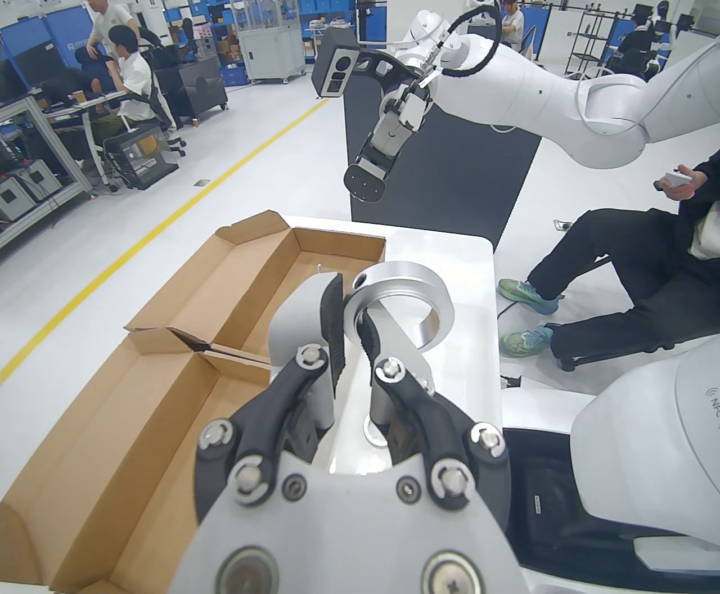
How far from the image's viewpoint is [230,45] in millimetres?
4781

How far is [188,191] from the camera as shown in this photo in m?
2.420

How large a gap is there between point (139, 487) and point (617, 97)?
0.844 metres

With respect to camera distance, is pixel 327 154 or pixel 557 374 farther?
pixel 327 154

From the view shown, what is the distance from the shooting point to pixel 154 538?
0.308 meters

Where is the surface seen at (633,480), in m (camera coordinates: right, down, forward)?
(0.303, 0.193, 0.254)

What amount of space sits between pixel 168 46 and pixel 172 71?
29.5 cm

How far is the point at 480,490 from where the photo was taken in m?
0.060

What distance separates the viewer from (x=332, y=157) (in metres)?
2.720

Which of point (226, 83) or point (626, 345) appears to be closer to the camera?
point (626, 345)

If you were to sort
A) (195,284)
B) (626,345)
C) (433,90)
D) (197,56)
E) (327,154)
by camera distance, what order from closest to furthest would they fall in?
1. (433,90)
2. (195,284)
3. (626,345)
4. (327,154)
5. (197,56)

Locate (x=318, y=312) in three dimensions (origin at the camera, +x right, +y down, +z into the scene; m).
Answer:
(-0.012, 0.004, 0.101)

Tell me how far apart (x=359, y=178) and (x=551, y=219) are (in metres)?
2.086

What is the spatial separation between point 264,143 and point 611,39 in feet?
18.129

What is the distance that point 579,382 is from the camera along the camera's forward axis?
1080 mm

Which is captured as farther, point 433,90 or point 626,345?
point 626,345

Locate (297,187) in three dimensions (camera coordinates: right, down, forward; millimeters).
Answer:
(-470, -1003, 2351)

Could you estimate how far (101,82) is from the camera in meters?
2.646

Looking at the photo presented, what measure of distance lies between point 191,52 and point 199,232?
11.831 feet

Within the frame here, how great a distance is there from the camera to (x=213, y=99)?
3.822 metres

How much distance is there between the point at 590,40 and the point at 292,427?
6799 mm

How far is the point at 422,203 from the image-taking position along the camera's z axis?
1.265 m

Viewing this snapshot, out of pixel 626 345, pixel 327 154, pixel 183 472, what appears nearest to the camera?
pixel 183 472
